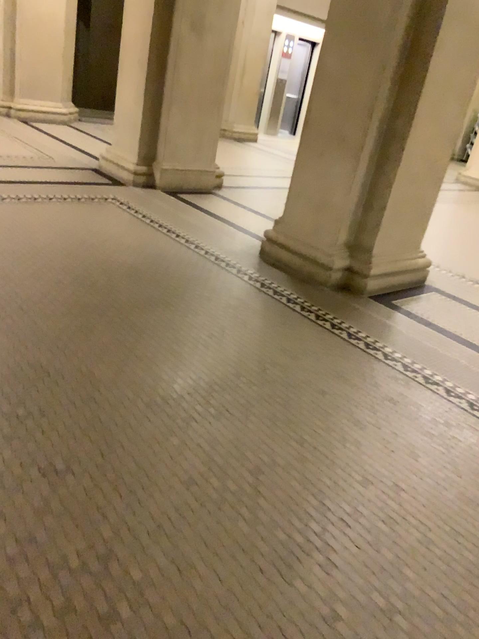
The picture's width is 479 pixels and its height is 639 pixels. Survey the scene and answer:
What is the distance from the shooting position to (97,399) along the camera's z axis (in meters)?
2.05

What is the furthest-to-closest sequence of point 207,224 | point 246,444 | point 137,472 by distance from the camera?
point 207,224 → point 246,444 → point 137,472

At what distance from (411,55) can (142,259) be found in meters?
2.12

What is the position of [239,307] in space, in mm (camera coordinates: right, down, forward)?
(5, -33, 3137)

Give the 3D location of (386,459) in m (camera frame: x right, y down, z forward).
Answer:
(0.57, 0.57, 2.06)

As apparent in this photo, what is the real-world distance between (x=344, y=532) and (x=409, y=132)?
263 cm

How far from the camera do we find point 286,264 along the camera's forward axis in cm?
391

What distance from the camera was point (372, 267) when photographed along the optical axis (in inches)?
149

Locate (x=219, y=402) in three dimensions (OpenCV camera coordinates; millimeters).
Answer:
(-79, 370, 2205)

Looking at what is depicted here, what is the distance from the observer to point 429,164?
12.2 ft

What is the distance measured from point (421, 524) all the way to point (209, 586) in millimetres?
780

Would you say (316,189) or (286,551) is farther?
(316,189)

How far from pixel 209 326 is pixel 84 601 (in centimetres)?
165

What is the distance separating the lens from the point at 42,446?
1.76 meters

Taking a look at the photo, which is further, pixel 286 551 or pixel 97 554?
pixel 286 551

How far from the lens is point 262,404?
2.25 metres

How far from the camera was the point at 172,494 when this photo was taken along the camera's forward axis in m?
1.68

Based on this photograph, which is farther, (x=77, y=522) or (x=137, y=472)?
(x=137, y=472)

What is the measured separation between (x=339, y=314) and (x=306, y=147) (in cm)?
125

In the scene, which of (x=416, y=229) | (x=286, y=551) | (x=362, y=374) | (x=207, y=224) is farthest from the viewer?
(x=207, y=224)

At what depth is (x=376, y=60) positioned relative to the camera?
3.28 metres

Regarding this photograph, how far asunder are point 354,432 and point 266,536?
2.39ft

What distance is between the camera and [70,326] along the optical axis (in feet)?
8.26
